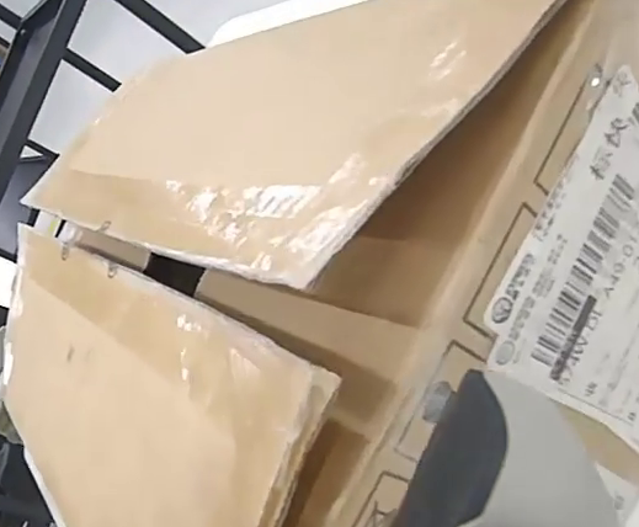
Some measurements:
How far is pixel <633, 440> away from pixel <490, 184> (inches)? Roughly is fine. 5 in
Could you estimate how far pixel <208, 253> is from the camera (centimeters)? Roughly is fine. 18 cm
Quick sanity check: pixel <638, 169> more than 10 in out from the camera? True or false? False
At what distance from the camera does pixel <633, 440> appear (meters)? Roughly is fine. 0.23 m
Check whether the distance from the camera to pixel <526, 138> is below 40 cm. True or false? True
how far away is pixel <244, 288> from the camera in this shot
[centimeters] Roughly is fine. 21 cm
